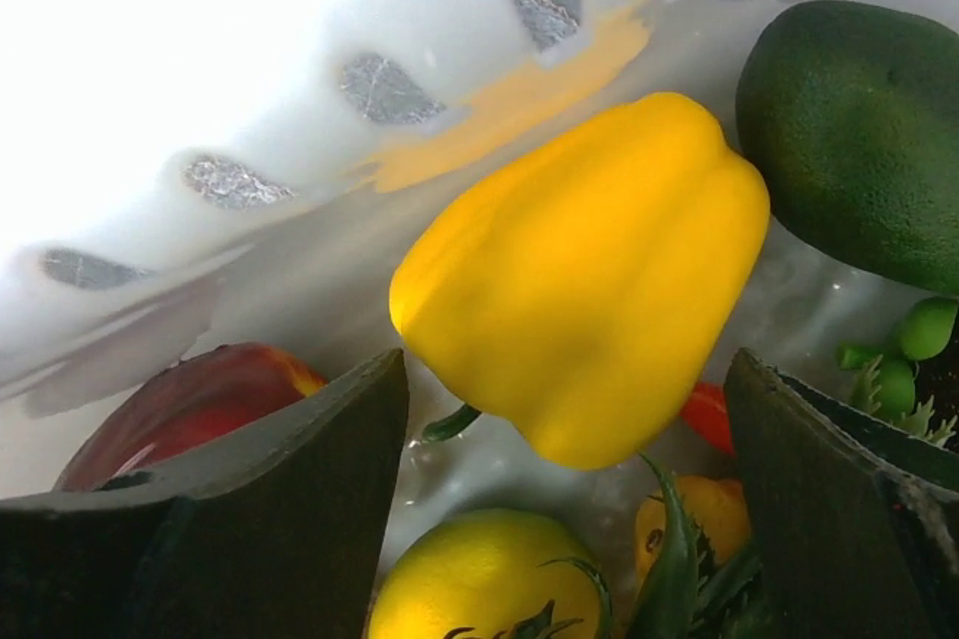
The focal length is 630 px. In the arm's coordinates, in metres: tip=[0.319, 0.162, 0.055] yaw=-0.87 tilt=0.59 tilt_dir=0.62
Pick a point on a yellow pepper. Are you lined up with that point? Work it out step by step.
Yellow pepper: pixel (586, 266)
Spot straight below the gripper: (567, 360)
Offset right in the image ≈ 0.004 m
Offset up in the image ≈ 0.024 m
Image right, in the arm's axes = (cos(yaw), sin(yaw)) = (cos(-0.87), sin(-0.87)) = (0.645, -0.764)
Image up, in the arm's axes = (-sin(yaw), cos(yaw)) = (0.764, 0.645)
Move = offset right × image right + offset up × image up = 0.004 × (0.645, -0.764) + 0.024 × (0.764, 0.645) = (0.021, 0.012) m
Target = tip + move = (0.319, 0.162) + (0.021, 0.012) = (0.340, 0.174) m
Length of the move = √(0.021² + 0.012²) = 0.024 m
Lined up (within 0.02 m)? 0.024 ≥ 0.02, so no
